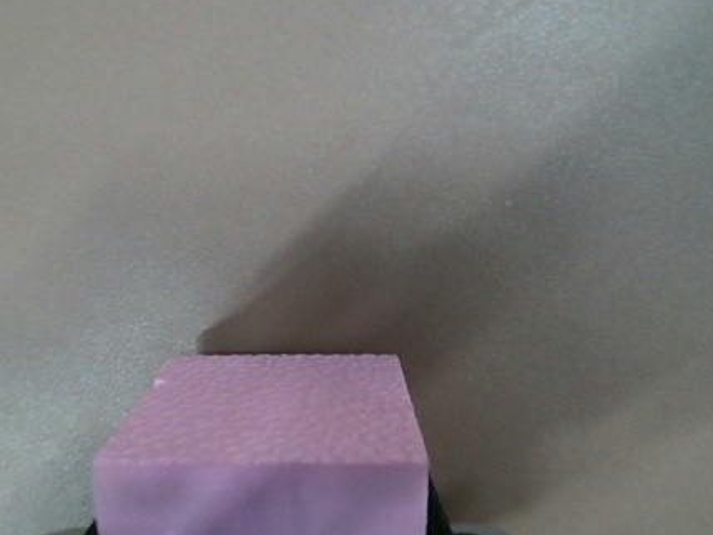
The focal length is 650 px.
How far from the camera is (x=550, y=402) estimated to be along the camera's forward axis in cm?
17.0

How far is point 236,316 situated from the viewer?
0.568ft

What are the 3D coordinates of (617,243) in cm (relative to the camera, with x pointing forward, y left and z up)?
(16.0, -6.4, 0.6)

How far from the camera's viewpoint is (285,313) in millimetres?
172

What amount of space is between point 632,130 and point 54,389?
0.170 m

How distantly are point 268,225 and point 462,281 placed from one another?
5.2 cm

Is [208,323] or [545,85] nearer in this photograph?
[545,85]

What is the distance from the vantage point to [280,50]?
0.518ft

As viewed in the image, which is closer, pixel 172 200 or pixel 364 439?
pixel 364 439

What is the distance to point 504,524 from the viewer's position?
178 mm

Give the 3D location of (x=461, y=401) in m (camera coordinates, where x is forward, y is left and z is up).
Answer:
(0.172, -0.027, -0.035)

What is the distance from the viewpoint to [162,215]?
0.169 m

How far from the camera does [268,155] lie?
6.43 inches

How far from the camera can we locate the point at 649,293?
0.162 meters

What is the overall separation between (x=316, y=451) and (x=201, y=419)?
2.9 cm

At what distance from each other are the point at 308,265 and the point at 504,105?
0.063 metres
